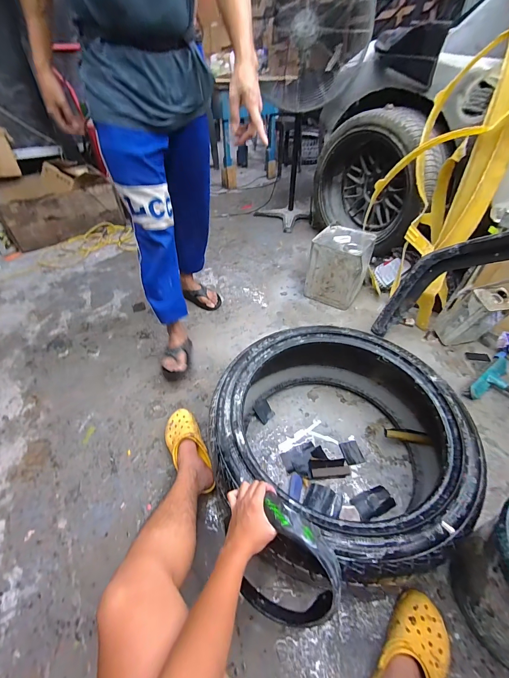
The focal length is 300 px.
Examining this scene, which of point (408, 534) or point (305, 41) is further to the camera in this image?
point (305, 41)

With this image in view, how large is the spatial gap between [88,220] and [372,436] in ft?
7.03

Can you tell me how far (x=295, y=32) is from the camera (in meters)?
1.49

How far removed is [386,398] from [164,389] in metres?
0.81

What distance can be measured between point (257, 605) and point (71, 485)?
0.62m

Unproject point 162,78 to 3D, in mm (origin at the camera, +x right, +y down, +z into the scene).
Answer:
(-248, -700, 808)

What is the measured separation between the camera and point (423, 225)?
57.34 inches

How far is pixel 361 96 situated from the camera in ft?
5.15

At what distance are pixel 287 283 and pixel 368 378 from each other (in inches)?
29.27

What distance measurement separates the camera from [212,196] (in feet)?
8.39

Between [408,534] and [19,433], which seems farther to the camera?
[19,433]

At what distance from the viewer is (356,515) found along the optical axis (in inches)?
31.74

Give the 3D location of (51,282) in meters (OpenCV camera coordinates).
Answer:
(-1.127, -0.313, 1.669)

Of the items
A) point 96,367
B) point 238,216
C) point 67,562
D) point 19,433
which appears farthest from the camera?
point 238,216

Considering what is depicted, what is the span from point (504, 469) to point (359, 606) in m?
0.61

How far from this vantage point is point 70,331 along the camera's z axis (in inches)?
53.54

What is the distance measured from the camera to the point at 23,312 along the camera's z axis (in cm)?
146.1

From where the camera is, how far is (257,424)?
1012mm

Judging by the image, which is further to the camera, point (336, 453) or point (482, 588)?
point (336, 453)

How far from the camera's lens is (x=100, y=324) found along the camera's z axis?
4.571 ft

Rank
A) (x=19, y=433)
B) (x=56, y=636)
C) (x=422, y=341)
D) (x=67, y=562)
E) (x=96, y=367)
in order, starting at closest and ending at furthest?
(x=56, y=636)
(x=67, y=562)
(x=19, y=433)
(x=96, y=367)
(x=422, y=341)

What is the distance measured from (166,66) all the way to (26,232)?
153.9 cm

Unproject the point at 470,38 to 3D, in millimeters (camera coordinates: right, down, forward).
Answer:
(911, -1271, 1271)
